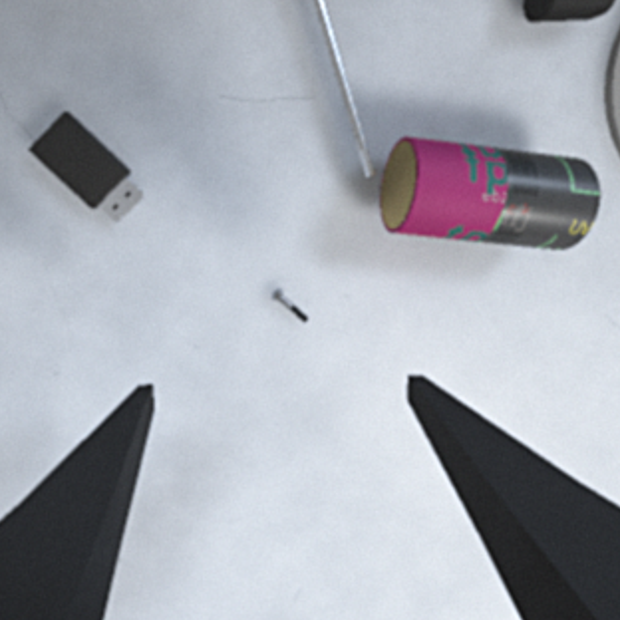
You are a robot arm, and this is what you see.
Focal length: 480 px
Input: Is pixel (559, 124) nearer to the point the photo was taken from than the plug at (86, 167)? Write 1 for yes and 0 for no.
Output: 0
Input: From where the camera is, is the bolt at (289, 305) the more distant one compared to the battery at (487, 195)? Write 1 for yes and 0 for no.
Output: 1
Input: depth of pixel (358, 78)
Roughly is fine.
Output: Approx. 16cm
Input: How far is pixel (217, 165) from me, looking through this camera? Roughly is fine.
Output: Approx. 16cm
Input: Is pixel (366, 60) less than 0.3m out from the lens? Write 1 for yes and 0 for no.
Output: 1
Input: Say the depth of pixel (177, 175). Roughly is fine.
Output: Approx. 16cm
